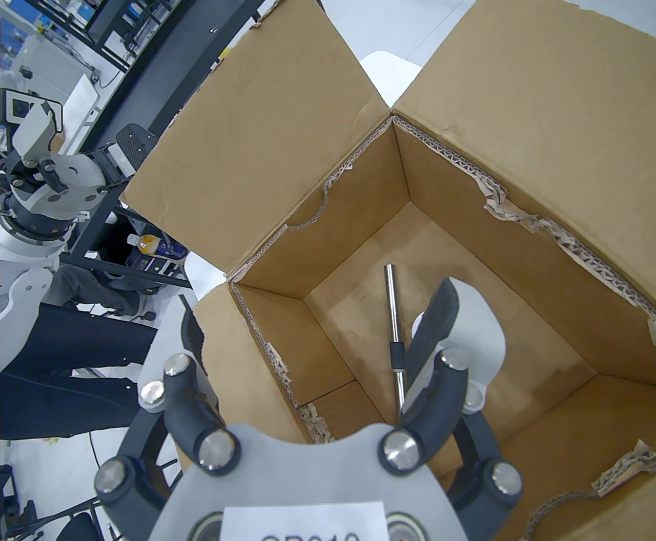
Work out how far pixel <281, 70> is from the camera's viewpoint.
[A] 15.5 inches
[B] 3.5 inches
[C] 7.4 inches

[C]

What depth does the camera see pixel <196, 404> at?
[A] 2.7 inches
[B] 5.1 inches
[C] 10.0 inches

[A]

Check whether the distance from the camera to pixel <458, 244> is below 20 inches.
[A] Yes
[B] No

[A]

Distance to pixel <210, 64> exceeds distance to pixel <476, 267> by how much?
[A] 6.1 inches
[B] 12.2 inches
[C] 3.0 inches
[D] 24.6 inches

[A]

In this picture, how far from the camera is pixel <170, 118>?
[A] 18.2 inches
[B] 30.7 inches

[A]

